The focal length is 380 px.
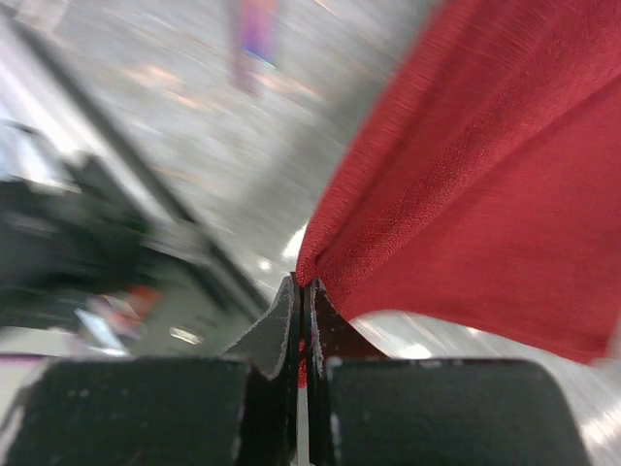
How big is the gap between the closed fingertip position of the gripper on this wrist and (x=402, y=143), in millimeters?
130

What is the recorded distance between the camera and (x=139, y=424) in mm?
30

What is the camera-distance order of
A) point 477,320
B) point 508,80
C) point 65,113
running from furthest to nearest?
point 65,113
point 477,320
point 508,80

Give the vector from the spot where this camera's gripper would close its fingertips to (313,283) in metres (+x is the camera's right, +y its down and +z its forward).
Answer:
(0.004, -0.003, -0.014)

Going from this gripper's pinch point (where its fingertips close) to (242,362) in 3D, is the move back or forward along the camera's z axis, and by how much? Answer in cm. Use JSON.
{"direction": "back", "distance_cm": 11.4}

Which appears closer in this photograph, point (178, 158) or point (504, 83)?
point (504, 83)

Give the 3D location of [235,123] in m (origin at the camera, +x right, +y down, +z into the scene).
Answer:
(-0.058, -0.086, 0.297)

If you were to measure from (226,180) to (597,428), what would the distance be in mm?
304

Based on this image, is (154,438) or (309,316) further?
(309,316)

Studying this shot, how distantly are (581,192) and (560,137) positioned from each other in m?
0.035

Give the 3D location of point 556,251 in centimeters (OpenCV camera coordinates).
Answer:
(14.9, 1.1, 22.7)

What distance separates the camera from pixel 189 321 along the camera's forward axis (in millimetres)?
308

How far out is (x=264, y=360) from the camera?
7.3 cm

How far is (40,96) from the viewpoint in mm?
351

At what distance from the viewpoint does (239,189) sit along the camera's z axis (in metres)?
0.299

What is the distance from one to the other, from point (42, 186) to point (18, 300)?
19.2 centimetres

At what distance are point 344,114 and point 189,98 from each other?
13.0 centimetres

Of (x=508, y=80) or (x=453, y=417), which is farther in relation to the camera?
(x=508, y=80)

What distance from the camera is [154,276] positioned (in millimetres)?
315

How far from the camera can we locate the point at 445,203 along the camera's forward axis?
230 mm

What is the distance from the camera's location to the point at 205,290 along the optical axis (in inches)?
12.14

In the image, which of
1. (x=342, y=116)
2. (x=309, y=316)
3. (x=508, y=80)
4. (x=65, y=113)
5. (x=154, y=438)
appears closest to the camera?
(x=154, y=438)

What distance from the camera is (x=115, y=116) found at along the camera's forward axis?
1.077 feet

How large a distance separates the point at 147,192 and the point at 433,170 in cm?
23.4

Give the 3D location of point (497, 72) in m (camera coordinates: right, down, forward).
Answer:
(0.113, -0.097, 0.225)

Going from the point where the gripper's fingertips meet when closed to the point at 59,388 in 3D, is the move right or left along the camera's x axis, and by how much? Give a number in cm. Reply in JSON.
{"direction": "left", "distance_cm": 2.0}

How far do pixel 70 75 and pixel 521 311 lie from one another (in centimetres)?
41.3
